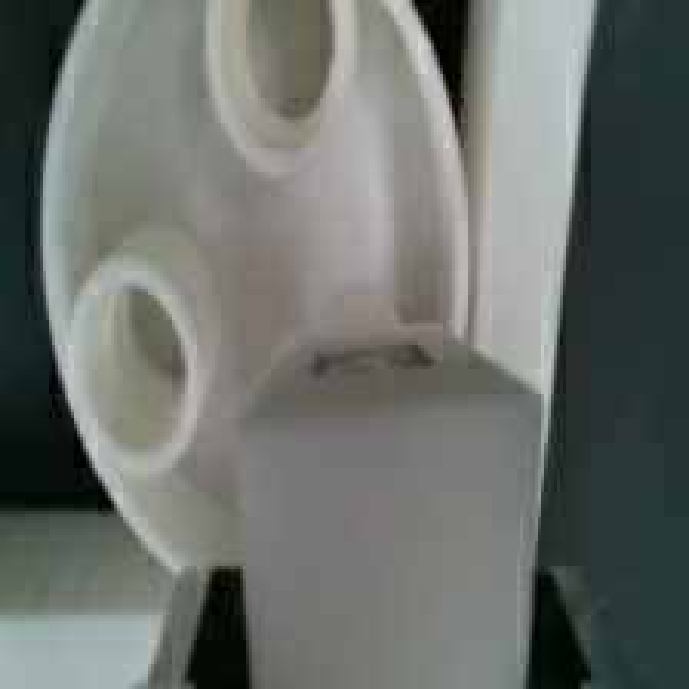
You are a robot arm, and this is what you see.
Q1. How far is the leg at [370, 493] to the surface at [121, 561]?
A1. ~11 cm

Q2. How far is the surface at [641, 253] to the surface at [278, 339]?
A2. ~11 cm

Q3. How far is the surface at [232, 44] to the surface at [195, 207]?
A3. ~3 cm

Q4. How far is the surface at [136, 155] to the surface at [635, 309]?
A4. ~15 cm

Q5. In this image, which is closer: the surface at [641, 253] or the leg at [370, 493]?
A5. Should be the leg at [370, 493].

